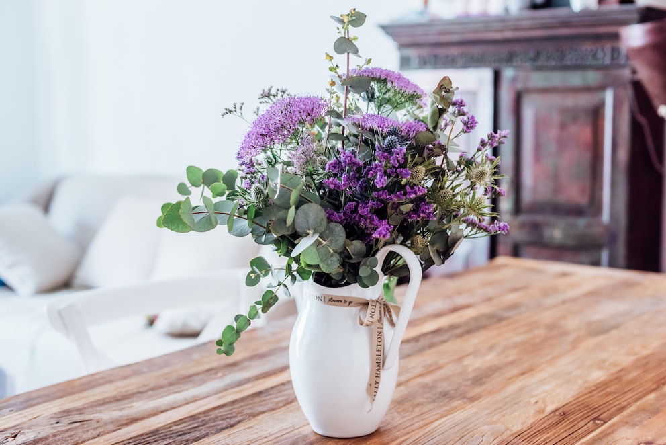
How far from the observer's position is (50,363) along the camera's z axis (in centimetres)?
221

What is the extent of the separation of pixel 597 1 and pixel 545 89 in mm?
377

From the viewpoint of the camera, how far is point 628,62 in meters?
2.53

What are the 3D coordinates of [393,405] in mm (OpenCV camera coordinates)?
(82, 250, 945)

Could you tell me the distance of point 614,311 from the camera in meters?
1.46

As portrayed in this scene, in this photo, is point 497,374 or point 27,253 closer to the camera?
point 497,374

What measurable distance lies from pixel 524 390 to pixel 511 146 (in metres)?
1.91

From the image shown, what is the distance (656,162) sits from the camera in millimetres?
2689

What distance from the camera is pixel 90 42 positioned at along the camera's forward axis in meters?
4.14

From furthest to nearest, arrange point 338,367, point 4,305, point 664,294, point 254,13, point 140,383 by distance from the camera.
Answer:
point 254,13, point 4,305, point 664,294, point 140,383, point 338,367

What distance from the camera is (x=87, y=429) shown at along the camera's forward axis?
882 mm

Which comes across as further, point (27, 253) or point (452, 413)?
point (27, 253)

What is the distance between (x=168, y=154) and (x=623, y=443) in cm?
328

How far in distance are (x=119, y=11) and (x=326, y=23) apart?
4.69 feet

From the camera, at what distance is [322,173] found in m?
0.78

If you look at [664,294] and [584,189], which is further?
[584,189]

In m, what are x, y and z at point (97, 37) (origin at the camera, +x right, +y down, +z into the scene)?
(-1.40, -1.09, 4.10)

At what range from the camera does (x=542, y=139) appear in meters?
2.74

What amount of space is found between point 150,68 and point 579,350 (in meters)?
3.19

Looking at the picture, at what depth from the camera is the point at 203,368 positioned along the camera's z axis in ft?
3.67

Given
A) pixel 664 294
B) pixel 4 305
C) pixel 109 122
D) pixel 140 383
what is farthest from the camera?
pixel 109 122

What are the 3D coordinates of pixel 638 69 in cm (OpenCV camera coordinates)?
(96, -48, 218)

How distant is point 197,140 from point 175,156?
0.65 feet
